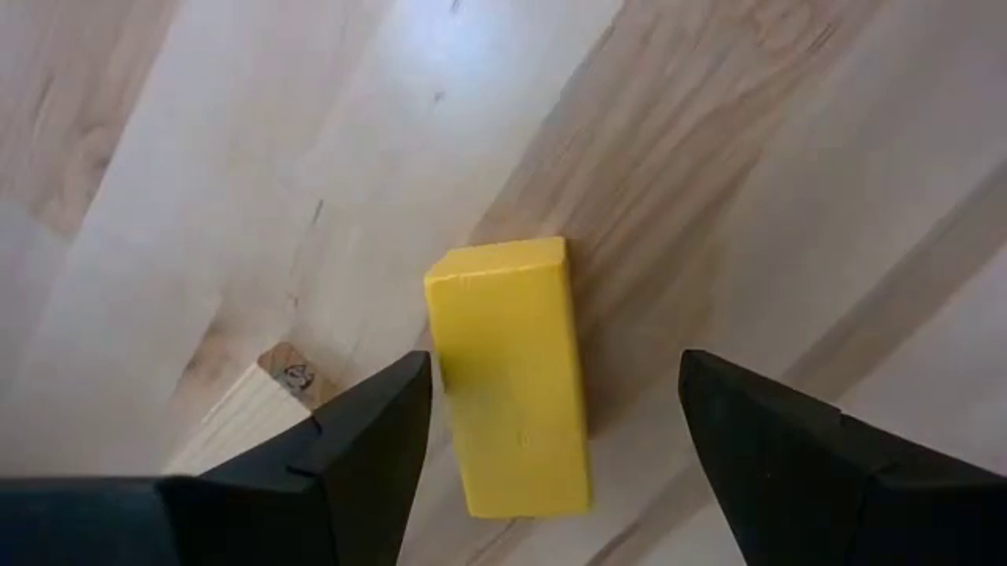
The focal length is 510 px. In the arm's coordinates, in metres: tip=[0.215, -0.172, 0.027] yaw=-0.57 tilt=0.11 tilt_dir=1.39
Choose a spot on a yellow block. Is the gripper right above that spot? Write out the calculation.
Yellow block: at (512, 378)
Where the gripper would land: (555, 376)
Offset right in the image ≈ -0.009 m
Offset up in the image ≈ -0.001 m
Image right, in the arm's axes = (cos(yaw), sin(yaw)) = (cos(-0.57), sin(-0.57)) = (0.842, -0.540)
Image up, in the arm's axes = (-sin(yaw), cos(yaw)) = (0.540, 0.842)
Move = offset right × image right + offset up × image up = -0.009 × (0.842, -0.540) + (-0.001) × (0.540, 0.842) = (-0.008, 0.004) m
Goal = tip + move = (0.215, -0.172) + (-0.008, 0.004) = (0.207, -0.168) m
Length of the move = √((-0.008)² + 0.004²) = 0.009 m
Lined up (within 0.02 m)? 0.009 < 0.02, so yes
